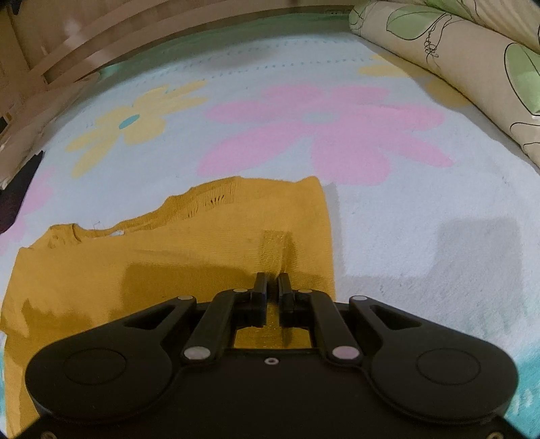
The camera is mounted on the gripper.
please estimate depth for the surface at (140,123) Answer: 35.2 centimeters
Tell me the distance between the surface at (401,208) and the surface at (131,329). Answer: 19.5 centimeters
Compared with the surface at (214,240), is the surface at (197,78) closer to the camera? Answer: no
